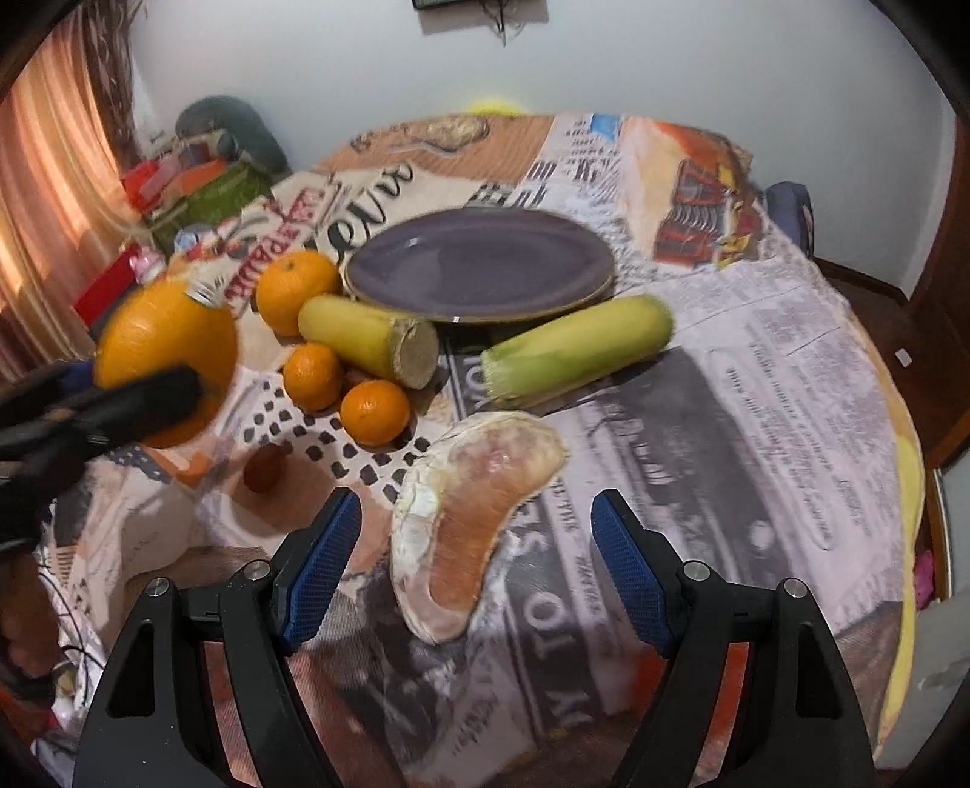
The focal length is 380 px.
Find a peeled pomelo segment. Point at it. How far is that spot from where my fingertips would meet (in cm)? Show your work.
Where the fingertips would meet: at (477, 505), depth ≈ 12.9 cm
Peeled pomelo segment: at (467, 528), depth ≈ 13.8 cm
Forward = object depth − fingertip depth = 13.8 − 12.9 = 0.9 cm
Right of the fingertips ≈ -0.4 cm
Down from the fingertips ≈ 1.2 cm
Distance = √(forward² + right² + down²) = √(0.9² + (-0.4)² + 1.2²) = 1.6 cm
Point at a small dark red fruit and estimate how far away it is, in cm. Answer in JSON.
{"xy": [264, 468], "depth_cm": 16.7}
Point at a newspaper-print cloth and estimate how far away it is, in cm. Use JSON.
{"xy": [758, 394], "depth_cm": 16.6}
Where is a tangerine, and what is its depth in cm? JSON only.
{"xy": [294, 291], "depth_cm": 22.4}
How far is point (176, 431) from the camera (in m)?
0.091
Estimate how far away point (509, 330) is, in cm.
21.6
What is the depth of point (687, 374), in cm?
18.4
